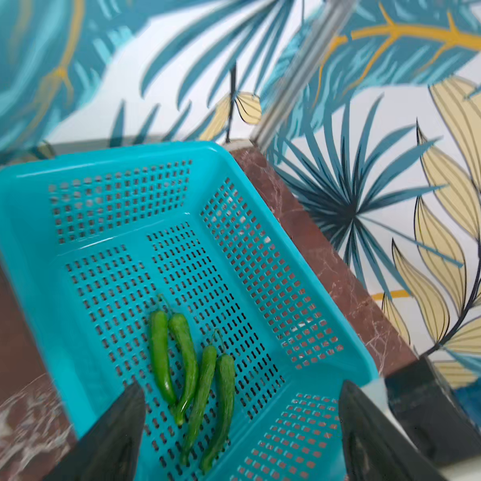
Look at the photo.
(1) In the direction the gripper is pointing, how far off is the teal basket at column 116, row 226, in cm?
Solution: 24.7 cm
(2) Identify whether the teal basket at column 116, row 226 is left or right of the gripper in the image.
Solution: Left
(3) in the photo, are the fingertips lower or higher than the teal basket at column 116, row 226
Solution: Lower
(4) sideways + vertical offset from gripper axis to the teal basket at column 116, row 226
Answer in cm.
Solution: 15.5 cm left and 5.1 cm down
